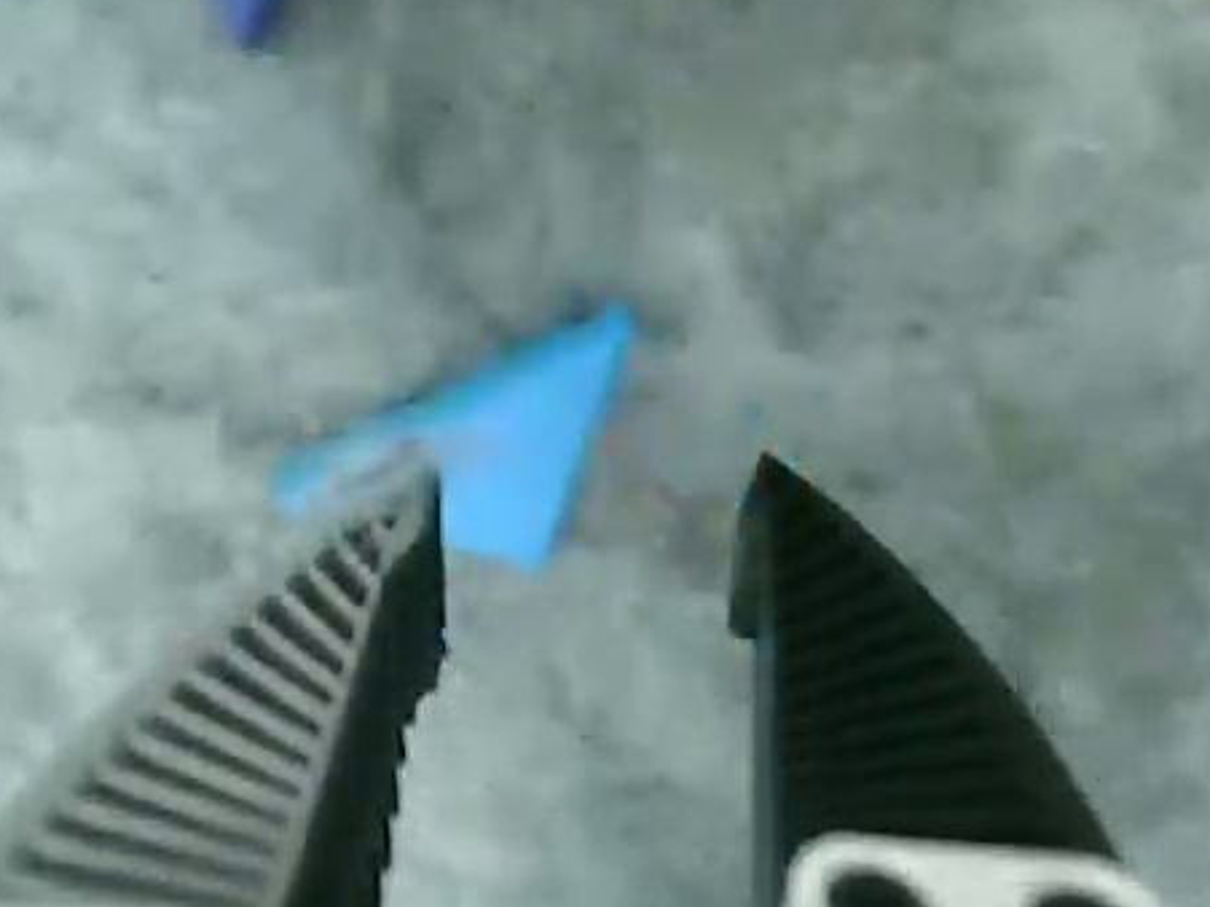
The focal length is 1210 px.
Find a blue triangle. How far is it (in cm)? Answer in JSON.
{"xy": [505, 436], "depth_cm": 13.9}
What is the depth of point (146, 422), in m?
0.146
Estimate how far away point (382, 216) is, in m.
0.136
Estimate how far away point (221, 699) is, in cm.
9.2
